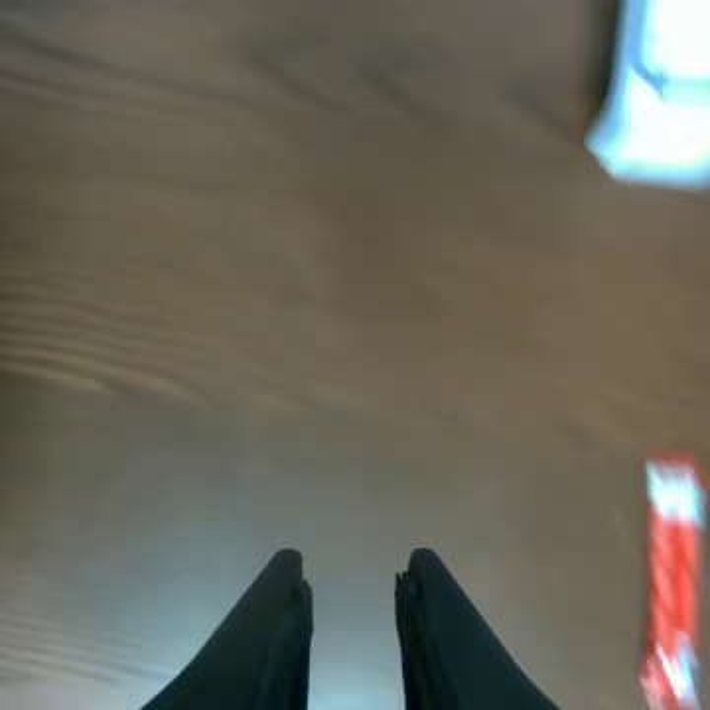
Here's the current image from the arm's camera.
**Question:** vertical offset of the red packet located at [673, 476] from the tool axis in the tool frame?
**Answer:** 0.197 m down

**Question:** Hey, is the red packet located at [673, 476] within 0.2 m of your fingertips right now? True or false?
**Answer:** false

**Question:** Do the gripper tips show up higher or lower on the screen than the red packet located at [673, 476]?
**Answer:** lower

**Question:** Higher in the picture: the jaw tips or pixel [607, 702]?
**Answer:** the jaw tips

